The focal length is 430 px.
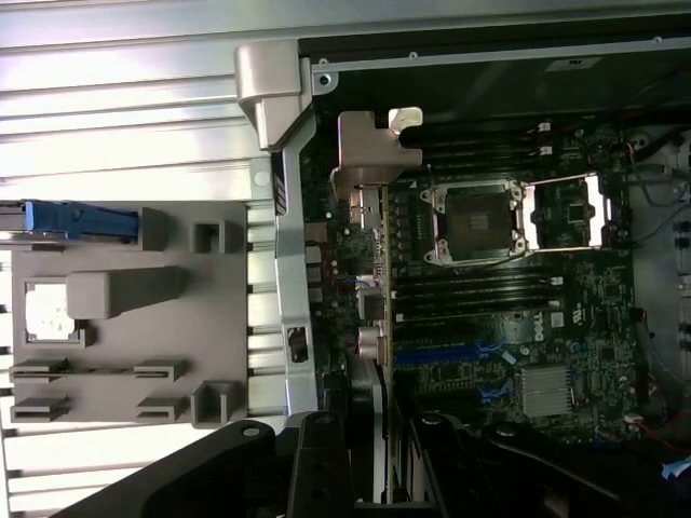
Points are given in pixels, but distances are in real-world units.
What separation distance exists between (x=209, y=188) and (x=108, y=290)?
168mm

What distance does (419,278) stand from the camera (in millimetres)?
383

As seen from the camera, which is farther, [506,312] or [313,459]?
[506,312]

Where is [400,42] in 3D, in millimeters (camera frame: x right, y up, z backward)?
(31, 122, -232)

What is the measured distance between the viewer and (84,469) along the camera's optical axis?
0.408 meters

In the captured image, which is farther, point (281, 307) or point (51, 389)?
point (51, 389)

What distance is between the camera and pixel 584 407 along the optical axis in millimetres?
392

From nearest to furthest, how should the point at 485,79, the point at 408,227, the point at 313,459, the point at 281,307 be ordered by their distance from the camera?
the point at 313,459 → the point at 281,307 → the point at 485,79 → the point at 408,227

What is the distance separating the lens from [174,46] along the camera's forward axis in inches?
15.54

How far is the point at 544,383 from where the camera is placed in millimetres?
383

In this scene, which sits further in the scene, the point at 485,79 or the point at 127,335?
the point at 127,335

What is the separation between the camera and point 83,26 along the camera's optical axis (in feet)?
1.293

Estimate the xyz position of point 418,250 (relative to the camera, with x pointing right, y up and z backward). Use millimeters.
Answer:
(67, 12, -384)

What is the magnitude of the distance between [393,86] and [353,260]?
160 mm

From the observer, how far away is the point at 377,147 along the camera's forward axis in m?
0.136

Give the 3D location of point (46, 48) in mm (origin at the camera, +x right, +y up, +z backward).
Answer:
(-281, 205, -398)

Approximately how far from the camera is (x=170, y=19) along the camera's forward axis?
1.291 ft

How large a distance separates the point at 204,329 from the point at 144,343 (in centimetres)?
5.8

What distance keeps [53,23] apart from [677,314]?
2.148ft

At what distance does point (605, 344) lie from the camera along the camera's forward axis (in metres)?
0.391

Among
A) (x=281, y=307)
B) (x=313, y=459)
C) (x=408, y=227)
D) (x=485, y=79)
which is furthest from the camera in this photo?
(x=408, y=227)

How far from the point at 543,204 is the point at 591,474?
1.127 feet

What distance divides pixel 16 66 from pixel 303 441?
1.574 feet
